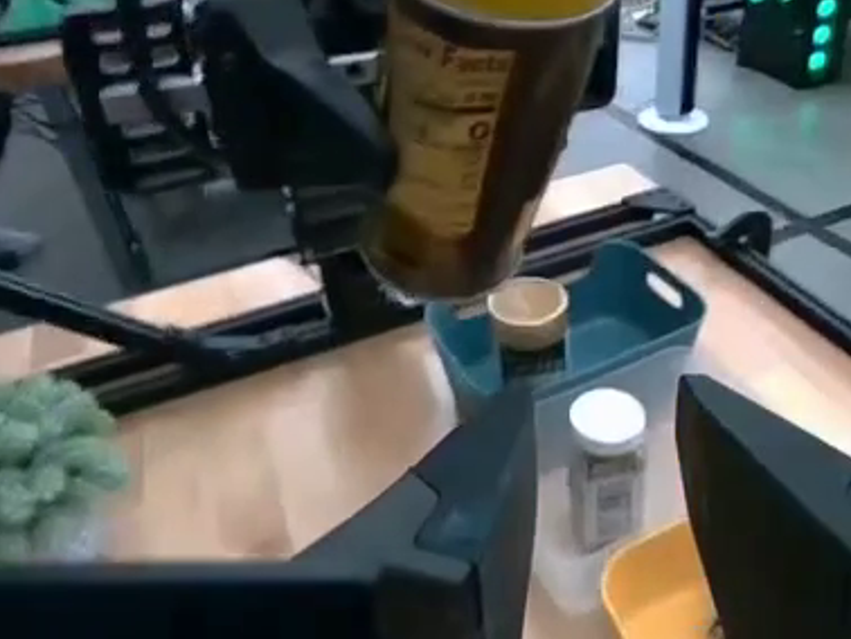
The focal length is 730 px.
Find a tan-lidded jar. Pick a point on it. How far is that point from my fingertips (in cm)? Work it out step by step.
Where the fingertips would meet: at (599, 419), depth: about 10.9 cm
Tan-lidded jar: at (530, 309), depth: about 54.7 cm
Forward = object depth - fingertip depth = 54.7 - 10.9 = 43.8 cm
Right of the fingertips: about -0.9 cm
Down from the fingertips: about -0.8 cm
Straight-line distance = sqrt(forward^2 + right^2 + down^2) = sqrt(43.8^2 + (-0.9)^2 + (-0.8)^2) = 43.8 cm
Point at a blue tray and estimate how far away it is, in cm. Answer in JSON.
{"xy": [656, 293], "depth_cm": 64.2}
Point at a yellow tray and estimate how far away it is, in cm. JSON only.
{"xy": [656, 597], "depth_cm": 44.8}
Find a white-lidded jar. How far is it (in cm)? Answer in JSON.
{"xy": [604, 460], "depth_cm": 43.6}
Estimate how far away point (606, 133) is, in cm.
347.8
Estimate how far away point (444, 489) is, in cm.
7.1
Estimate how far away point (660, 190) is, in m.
0.889
